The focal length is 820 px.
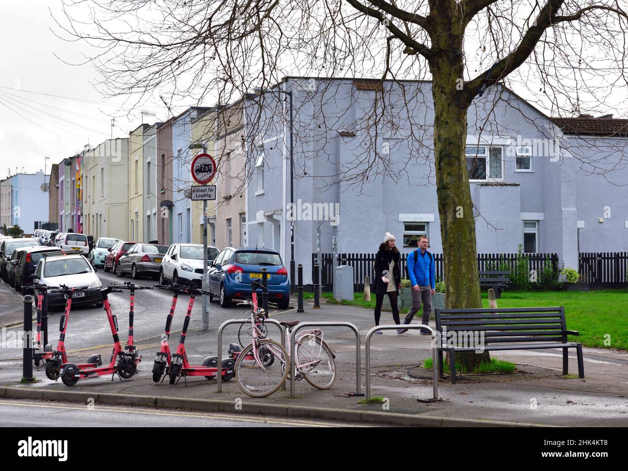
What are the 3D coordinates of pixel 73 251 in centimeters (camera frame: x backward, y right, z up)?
(-4595, -1350, -90)

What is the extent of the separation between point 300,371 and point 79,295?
45.9 feet

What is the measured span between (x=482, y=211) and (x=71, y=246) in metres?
26.8

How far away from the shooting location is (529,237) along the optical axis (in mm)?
33670

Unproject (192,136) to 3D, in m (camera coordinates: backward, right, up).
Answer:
(-41.08, -6.09, 4.97)

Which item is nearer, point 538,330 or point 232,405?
point 232,405

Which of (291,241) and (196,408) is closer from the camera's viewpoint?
(196,408)

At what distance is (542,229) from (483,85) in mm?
23180

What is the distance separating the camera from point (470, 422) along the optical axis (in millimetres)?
8112

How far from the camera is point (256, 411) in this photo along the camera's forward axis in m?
9.28

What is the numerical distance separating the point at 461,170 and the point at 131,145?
50.5m

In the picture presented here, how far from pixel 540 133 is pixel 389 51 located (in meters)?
21.8

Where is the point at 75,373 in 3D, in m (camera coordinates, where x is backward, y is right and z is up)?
(-11.11, -3.24, -1.87)

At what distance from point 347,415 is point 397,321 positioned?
7312 millimetres

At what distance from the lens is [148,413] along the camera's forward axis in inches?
367

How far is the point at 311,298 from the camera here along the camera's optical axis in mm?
27266

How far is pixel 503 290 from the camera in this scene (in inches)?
1177

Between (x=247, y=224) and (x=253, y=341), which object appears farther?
(x=247, y=224)

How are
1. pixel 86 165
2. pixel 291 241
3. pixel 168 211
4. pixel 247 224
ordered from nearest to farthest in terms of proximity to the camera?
1. pixel 291 241
2. pixel 247 224
3. pixel 168 211
4. pixel 86 165

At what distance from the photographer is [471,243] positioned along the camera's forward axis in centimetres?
1150

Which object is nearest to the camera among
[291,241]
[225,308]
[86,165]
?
[225,308]

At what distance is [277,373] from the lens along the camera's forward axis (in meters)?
10.1

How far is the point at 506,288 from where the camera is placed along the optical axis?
3051 centimetres
